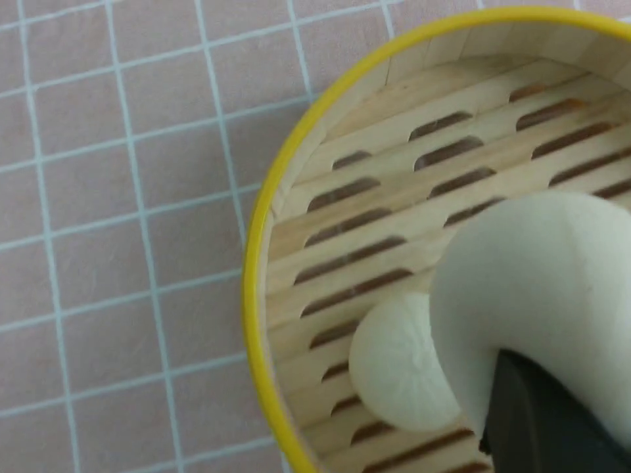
Between point (105, 29) and point (486, 54), the one lying at greater depth is point (105, 29).
With point (582, 416) set to zero depth, point (60, 265) sits at 20 centimetres.
From the viewpoint of this photo, point (524, 147) is 27 centimetres away.
From the lens, point (227, 146) is about 30 centimetres away.
Point (524, 147) and point (361, 363) are 13 centimetres apart.
The distance from the camera to point (361, 363) is 23 centimetres.
